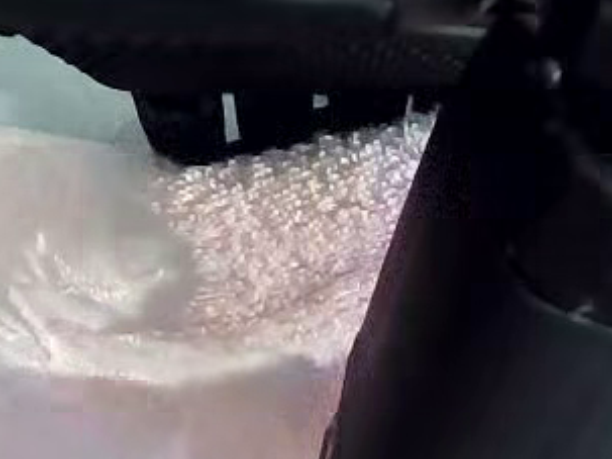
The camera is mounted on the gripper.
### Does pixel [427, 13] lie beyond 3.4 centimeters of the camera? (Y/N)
Y.

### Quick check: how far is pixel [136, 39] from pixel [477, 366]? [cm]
Looks like 4.9 centimeters.

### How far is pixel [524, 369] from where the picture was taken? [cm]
5.8 centimeters, roughly.

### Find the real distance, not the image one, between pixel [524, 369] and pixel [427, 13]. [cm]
It's about 3.7 centimeters.

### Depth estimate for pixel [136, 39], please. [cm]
I'd say 6.7 centimeters.

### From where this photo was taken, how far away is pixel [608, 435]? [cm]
5.9 centimeters from the camera.

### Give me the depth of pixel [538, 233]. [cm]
Maybe 5.3 centimeters.

